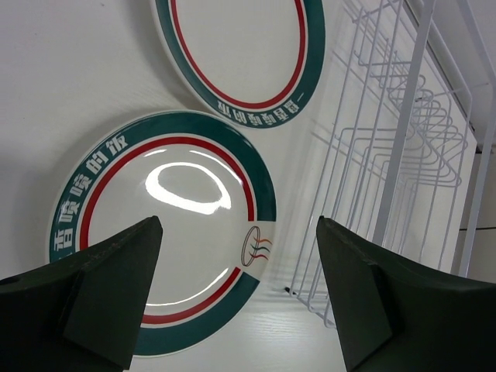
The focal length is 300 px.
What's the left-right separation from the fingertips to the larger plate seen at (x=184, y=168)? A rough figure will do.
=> 2 inches to the left
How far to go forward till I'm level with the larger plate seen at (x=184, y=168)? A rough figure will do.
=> 4 inches
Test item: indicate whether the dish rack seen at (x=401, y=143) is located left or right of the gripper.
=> right
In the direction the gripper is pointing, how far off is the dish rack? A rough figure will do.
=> 5 inches
